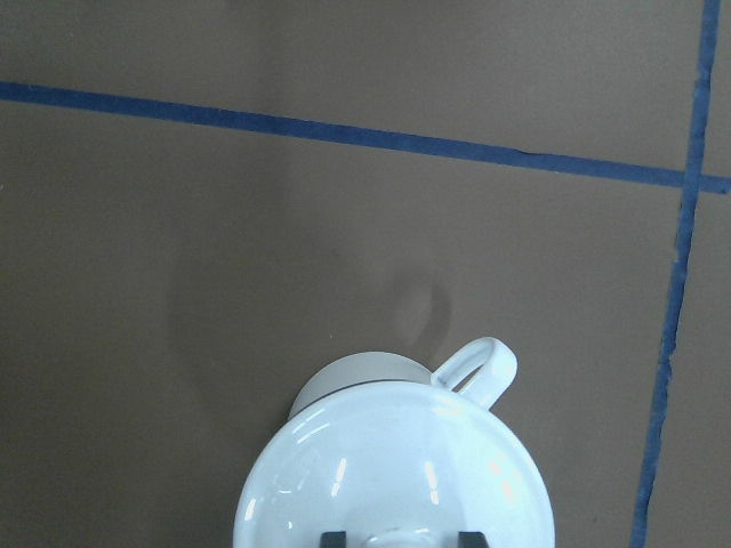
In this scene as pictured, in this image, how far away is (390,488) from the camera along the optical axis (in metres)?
0.176

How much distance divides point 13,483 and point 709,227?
1.381 ft

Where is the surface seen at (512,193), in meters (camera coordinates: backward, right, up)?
(-0.298, 0.083, 0.047)

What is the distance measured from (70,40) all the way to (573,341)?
0.325 m

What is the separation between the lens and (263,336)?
297 mm

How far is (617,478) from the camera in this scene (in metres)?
0.309

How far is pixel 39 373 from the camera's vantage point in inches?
11.54

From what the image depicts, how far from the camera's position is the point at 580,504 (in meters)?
0.309

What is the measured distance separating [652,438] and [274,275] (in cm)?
23.8

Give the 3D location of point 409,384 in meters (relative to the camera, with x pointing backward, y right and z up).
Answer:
(-0.185, 0.015, -0.038)

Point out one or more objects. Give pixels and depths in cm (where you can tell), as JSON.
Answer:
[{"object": "lid", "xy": [394, 468], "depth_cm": 17.7}, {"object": "cup", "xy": [344, 383]}]

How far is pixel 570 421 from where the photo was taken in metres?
0.306

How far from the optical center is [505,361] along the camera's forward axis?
0.235 metres

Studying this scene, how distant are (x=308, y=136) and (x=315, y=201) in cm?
3.6

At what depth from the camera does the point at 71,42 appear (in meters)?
0.286
